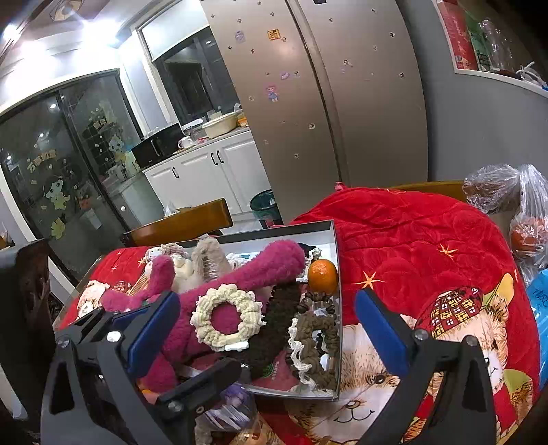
* **pixel column 400, row 262 depth value (cm):** 21
* **pixel column 366, row 159 distance from viewpoint (cm):** 93
* **line length pixel column 430, row 323 to pixel column 400, row 262 (cm):** 9
* **pixel column 366, row 159 → pixel column 191, row 69 length (cm):** 185
* **range to pixel column 258, row 289 (cm):** 20
* **farther one between pixel column 191, row 69 and pixel column 430, row 323:** pixel column 191, row 69
